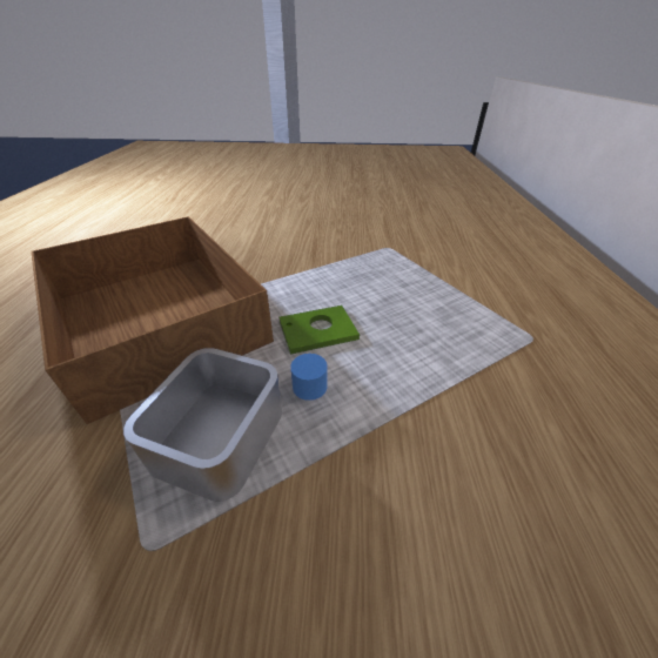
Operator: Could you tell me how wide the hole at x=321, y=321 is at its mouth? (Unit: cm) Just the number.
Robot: 3
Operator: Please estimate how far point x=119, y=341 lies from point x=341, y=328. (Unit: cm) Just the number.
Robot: 26
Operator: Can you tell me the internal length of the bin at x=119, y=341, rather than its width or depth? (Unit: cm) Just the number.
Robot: 24
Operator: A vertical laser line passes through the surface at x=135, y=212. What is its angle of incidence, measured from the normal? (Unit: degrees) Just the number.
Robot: 0
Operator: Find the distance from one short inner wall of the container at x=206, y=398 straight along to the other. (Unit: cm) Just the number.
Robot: 9
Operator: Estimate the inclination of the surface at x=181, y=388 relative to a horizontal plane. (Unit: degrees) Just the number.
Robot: 90
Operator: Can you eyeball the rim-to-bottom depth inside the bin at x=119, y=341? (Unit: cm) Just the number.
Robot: 7
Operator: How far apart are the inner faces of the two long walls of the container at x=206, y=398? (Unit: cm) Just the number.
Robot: 8
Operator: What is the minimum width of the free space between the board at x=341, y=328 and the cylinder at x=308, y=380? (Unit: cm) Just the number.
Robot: 3
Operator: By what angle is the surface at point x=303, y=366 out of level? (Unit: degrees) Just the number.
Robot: 0
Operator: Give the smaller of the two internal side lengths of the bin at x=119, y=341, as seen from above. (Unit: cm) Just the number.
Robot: 19
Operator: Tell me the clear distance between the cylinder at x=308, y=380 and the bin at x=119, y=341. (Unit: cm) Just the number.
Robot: 6
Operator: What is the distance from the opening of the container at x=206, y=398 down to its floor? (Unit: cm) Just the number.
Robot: 4
